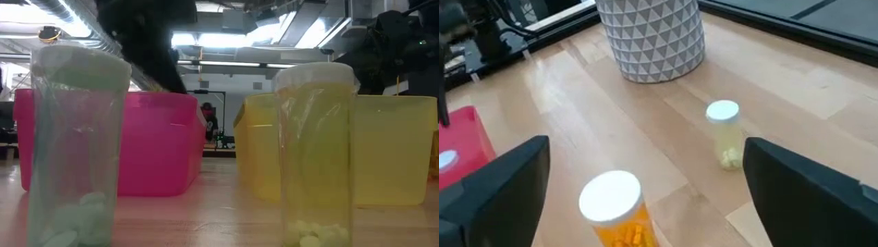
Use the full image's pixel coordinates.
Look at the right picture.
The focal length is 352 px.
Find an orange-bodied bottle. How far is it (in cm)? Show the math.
Location: (618, 219)
Endpoints: (593, 230), (648, 214)
Span in pixels = √((648 - 593)² + (230 - 214)²) = 57 px
Actual span ≈ 3.9 cm
Depth = focal length · actual span / span in pixels = 352 · 3.9 / 57 = 24.1 cm
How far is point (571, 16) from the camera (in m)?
0.816
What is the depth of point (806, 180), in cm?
7.7
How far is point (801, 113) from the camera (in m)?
0.350
